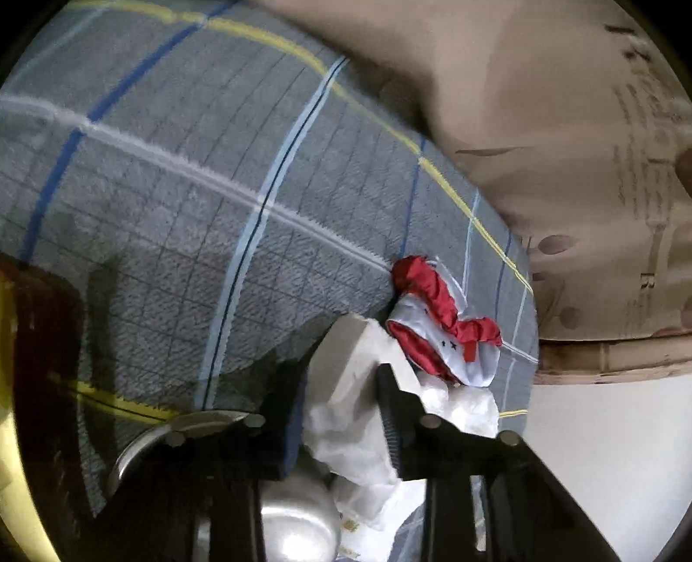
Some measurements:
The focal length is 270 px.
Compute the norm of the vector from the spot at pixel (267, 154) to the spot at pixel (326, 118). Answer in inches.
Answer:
2.0 in.
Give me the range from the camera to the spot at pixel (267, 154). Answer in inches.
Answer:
4.9 in.
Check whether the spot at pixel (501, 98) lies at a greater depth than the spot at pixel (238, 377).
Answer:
Yes.
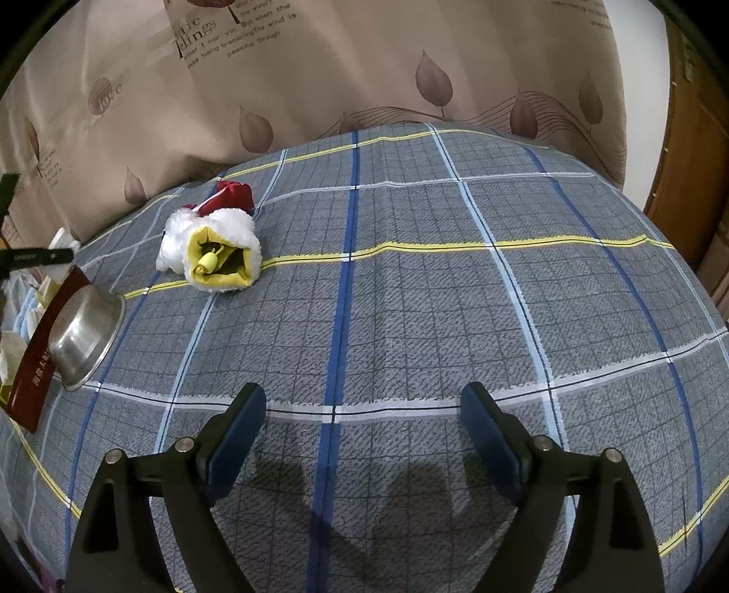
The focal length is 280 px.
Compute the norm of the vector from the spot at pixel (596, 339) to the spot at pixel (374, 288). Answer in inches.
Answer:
5.4 in.
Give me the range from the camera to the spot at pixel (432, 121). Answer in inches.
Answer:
13.7 in.
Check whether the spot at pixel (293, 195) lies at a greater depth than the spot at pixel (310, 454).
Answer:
Yes.
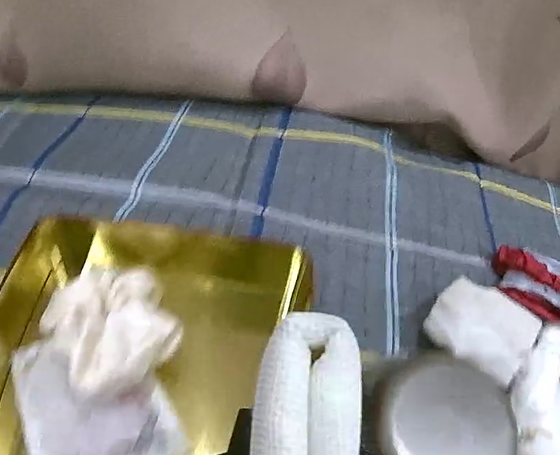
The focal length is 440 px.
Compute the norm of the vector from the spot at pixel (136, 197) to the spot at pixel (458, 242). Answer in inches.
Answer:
10.6 in.
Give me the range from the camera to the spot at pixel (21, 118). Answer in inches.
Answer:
15.8 in.
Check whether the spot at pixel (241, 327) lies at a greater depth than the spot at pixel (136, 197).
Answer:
No.
